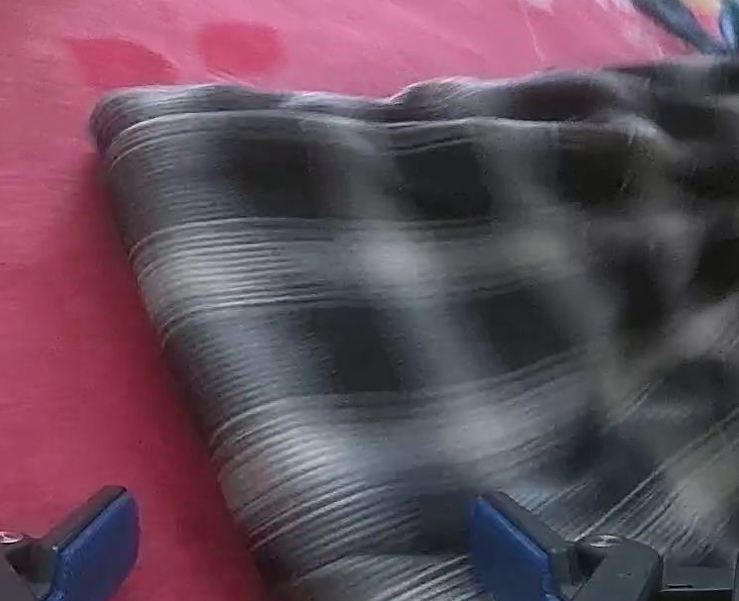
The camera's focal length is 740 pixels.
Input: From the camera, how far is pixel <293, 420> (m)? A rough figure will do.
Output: The depth is 0.15 m.
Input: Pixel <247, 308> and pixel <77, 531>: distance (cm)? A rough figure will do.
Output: Somewhere around 7 cm.
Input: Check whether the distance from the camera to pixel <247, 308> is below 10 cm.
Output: no
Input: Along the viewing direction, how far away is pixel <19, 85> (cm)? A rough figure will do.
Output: I'd estimate 22 cm.
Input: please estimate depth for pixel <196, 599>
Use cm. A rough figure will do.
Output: About 15 cm from the camera.
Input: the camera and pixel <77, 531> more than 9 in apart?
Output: no
